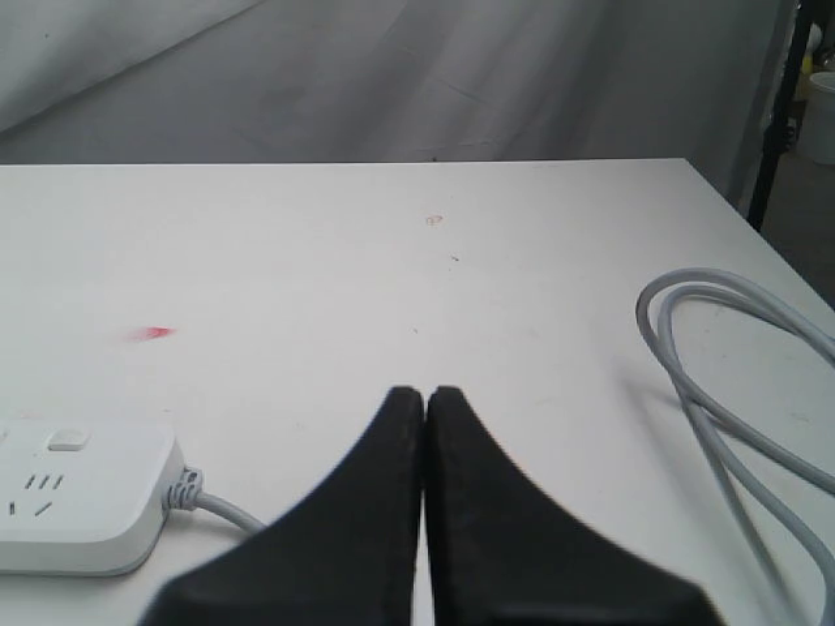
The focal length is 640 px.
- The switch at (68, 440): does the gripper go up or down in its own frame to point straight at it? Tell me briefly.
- The gripper should go down.
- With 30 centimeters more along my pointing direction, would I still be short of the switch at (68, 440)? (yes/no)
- no
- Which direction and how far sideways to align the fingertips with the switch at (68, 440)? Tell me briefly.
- Roughly 16.8 centimeters left.
